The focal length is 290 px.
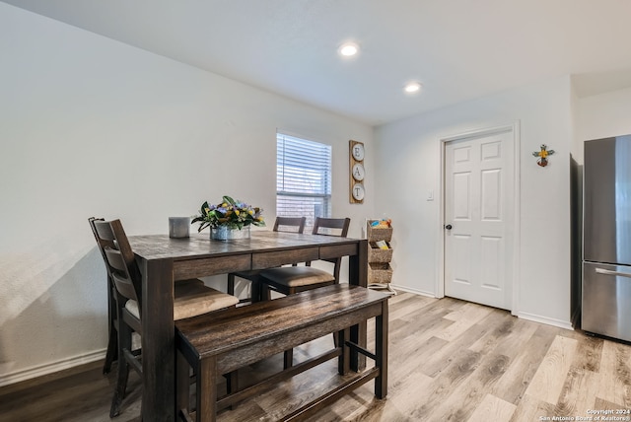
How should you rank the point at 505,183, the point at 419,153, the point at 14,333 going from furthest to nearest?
the point at 419,153 → the point at 505,183 → the point at 14,333

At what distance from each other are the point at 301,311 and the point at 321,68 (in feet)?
6.64

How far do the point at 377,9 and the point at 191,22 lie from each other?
3.93 ft

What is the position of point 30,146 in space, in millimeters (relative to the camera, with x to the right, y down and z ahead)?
(-1795, -406, 1840)

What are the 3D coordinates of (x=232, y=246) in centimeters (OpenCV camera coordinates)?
(-45, 20, 159)

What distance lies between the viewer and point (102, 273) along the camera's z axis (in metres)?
2.08

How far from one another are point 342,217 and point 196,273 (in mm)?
2576

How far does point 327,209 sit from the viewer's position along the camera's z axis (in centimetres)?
362

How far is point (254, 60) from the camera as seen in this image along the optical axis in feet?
7.86

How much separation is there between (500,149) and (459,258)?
130cm

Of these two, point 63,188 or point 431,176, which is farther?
point 431,176

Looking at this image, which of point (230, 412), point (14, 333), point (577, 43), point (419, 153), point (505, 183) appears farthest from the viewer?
point (419, 153)

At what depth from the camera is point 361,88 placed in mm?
2908

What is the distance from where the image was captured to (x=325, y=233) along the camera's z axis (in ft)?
11.5

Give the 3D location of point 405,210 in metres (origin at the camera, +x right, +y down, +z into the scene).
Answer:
(1.19, -0.01, 3.85)

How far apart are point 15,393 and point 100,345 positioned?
450 mm

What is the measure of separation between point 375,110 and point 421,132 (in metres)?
0.67

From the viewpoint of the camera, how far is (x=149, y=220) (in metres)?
2.27

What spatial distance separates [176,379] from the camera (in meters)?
1.24

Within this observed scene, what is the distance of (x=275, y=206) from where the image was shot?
121 inches

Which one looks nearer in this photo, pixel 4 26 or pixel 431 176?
pixel 4 26

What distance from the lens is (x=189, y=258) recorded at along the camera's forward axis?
4.26ft
